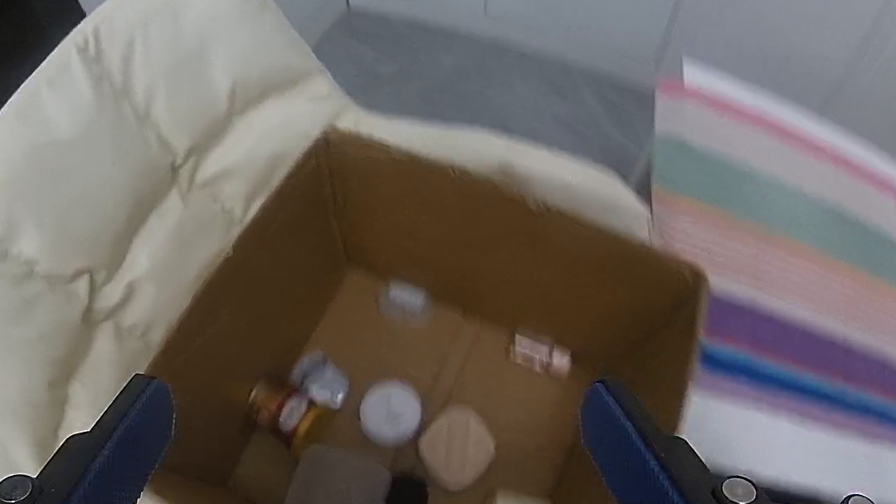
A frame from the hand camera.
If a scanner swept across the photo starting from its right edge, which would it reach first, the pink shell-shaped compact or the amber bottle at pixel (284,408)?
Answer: the pink shell-shaped compact
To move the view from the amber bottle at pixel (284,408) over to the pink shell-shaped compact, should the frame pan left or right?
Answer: right
